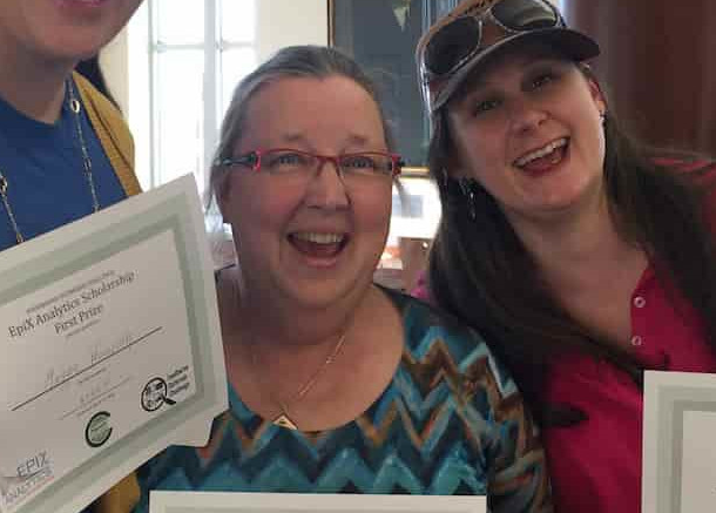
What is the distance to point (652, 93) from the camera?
223 centimetres

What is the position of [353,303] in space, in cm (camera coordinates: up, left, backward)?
(-6, 1, -146)

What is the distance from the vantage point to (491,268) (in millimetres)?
1587

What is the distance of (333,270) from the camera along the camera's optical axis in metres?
1.39

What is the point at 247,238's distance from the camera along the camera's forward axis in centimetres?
141

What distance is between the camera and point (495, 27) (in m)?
1.53

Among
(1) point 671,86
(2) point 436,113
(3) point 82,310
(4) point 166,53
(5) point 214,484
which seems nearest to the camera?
(3) point 82,310

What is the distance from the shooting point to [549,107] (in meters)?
1.55

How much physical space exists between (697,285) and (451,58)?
0.43 metres

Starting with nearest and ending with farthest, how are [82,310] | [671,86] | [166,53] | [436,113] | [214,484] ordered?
[82,310]
[214,484]
[436,113]
[671,86]
[166,53]

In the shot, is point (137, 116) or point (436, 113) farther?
point (137, 116)

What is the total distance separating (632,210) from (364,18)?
6.33 metres

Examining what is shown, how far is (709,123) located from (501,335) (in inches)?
35.0

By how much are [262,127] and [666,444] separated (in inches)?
23.6

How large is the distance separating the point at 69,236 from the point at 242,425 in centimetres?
36

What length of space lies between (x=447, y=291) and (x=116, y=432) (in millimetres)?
584

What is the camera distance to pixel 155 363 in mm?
1205

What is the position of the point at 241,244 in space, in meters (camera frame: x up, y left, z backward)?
(0.01, 0.14, -1.42)

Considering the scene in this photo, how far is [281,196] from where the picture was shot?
1378 millimetres

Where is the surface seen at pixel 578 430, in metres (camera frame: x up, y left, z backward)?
(-0.22, -0.28, -1.49)

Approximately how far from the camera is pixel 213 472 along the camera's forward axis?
4.35 feet

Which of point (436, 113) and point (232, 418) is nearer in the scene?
point (232, 418)

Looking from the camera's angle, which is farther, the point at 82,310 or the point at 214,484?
the point at 214,484
